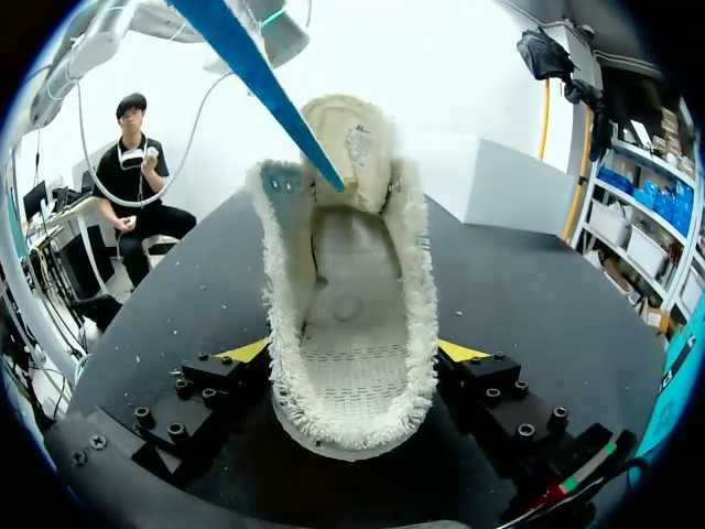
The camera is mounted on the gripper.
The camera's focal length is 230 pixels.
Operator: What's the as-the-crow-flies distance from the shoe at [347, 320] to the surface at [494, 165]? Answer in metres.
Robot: Best guess: 0.327 m.
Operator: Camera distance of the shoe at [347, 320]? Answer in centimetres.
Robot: It's roughly 13.6 cm from the lens.
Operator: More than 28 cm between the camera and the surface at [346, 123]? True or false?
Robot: false
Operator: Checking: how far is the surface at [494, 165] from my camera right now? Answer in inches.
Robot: Somewhere near 11.5 in.
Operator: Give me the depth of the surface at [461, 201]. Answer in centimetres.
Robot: I'd estimate 34.2 cm.
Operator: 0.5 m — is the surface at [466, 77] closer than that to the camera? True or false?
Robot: false
